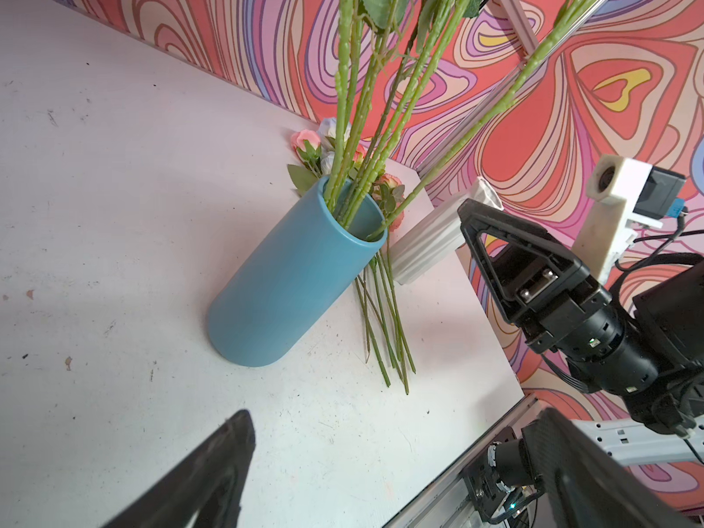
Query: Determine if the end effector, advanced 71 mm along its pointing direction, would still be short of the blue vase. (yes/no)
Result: Yes.
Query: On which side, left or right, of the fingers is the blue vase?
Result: Left.
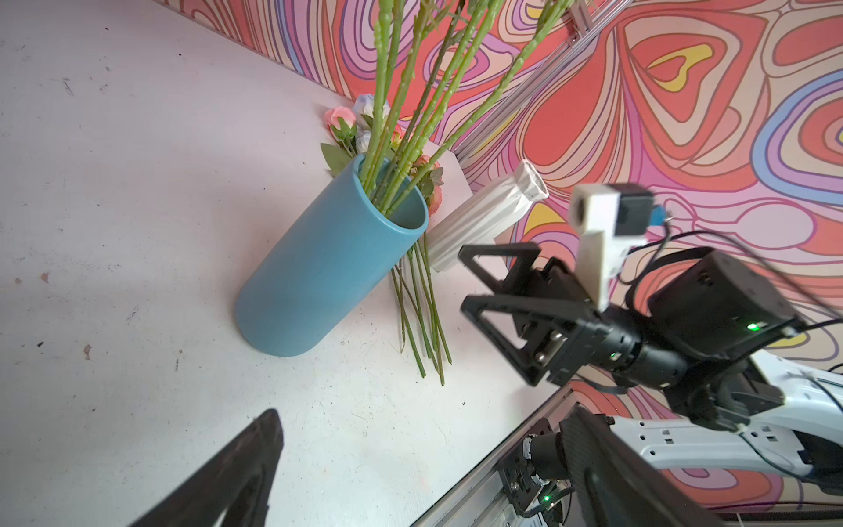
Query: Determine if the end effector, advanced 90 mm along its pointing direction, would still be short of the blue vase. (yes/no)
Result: Yes.
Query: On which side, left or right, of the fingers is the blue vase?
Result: Left.
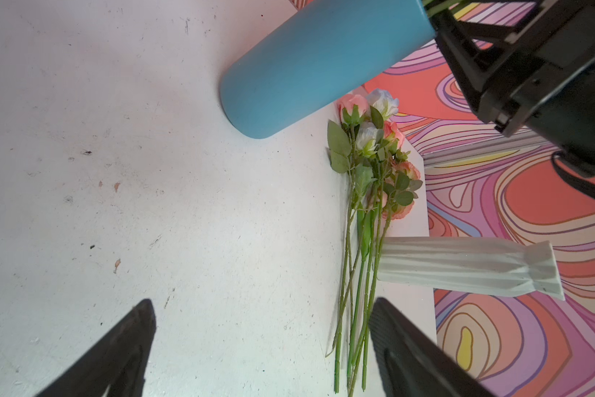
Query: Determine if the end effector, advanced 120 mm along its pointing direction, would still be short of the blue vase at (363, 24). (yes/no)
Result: Yes.
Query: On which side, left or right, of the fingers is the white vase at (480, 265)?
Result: Right.
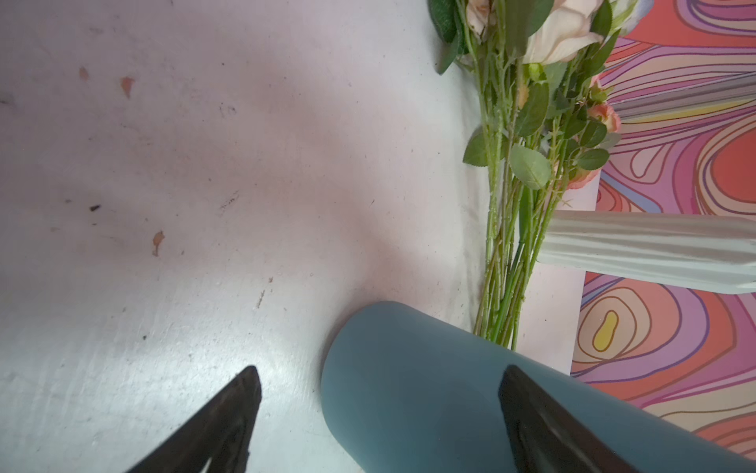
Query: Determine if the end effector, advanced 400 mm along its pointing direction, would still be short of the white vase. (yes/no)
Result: No.
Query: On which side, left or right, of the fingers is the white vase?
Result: Right.
